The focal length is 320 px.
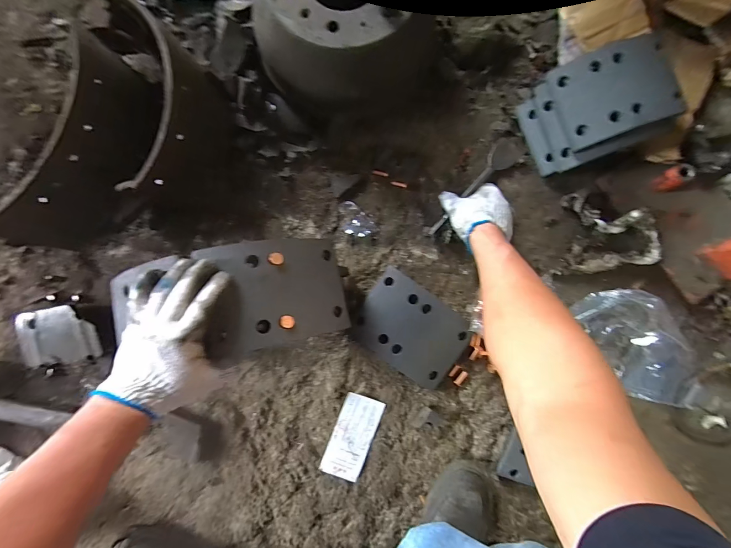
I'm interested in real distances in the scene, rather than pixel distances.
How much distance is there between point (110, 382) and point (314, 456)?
1.082ft

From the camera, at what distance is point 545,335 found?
0.302 meters

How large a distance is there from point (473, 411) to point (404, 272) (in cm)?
26.5

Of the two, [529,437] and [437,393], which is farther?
[437,393]

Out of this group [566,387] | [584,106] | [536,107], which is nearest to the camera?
[566,387]

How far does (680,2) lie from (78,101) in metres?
1.013

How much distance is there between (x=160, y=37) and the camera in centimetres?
43.1

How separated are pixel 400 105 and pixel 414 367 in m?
0.471

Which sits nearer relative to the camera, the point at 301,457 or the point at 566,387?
the point at 566,387

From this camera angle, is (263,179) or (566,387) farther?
(263,179)

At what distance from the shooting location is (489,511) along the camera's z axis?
52.4 cm

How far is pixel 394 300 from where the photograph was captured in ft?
1.699

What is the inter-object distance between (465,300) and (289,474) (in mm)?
418

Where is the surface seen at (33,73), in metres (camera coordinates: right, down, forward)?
(-0.590, -0.356, 0.566)

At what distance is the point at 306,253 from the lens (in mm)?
426

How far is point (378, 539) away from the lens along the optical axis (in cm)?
52.6

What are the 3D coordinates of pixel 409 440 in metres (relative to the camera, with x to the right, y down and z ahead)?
(0.074, 0.280, 0.536)

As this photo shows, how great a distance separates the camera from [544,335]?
0.303 metres

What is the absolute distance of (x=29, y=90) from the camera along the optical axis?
564mm

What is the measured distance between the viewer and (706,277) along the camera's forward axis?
538 mm

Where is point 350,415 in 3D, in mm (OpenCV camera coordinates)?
(-25, 235, 528)

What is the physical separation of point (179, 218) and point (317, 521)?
1.833ft

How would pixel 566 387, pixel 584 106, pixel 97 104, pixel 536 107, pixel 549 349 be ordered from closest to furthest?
1. pixel 566 387
2. pixel 549 349
3. pixel 97 104
4. pixel 584 106
5. pixel 536 107
